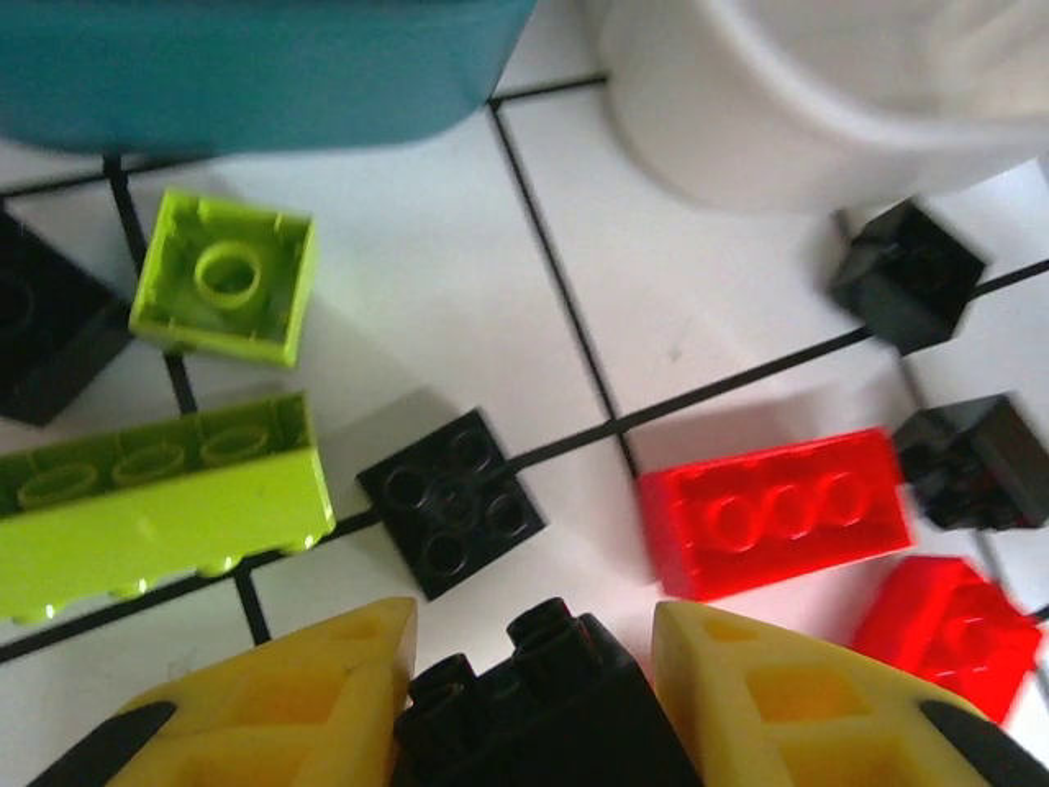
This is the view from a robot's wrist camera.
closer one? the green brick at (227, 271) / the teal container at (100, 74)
the teal container
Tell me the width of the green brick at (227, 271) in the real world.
~1.3 inches
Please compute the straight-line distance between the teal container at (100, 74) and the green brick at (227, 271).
~1.6 inches
